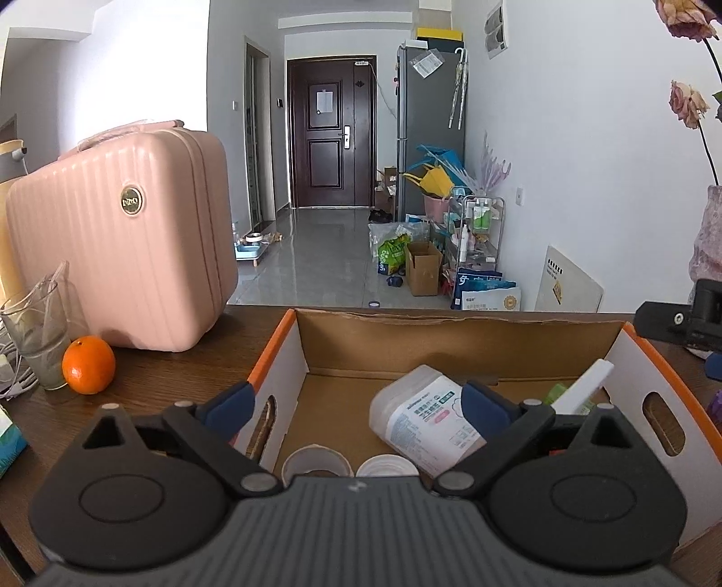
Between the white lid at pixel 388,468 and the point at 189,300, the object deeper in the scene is the point at 189,300.
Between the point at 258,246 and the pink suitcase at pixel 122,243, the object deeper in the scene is the point at 258,246.
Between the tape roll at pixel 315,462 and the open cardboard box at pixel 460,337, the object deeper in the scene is the open cardboard box.
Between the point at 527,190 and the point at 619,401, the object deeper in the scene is the point at 527,190.
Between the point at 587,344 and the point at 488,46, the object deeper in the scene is the point at 488,46.
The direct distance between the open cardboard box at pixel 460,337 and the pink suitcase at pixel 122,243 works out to 0.33 m.
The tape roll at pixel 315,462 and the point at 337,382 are 0.11 m apart.
